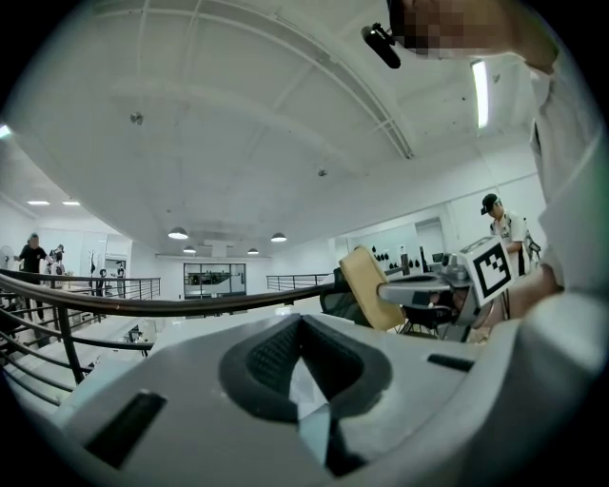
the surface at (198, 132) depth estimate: 1.86 m
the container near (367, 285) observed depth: 0.21 m
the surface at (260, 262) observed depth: 6.30 m
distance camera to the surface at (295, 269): 5.81 m
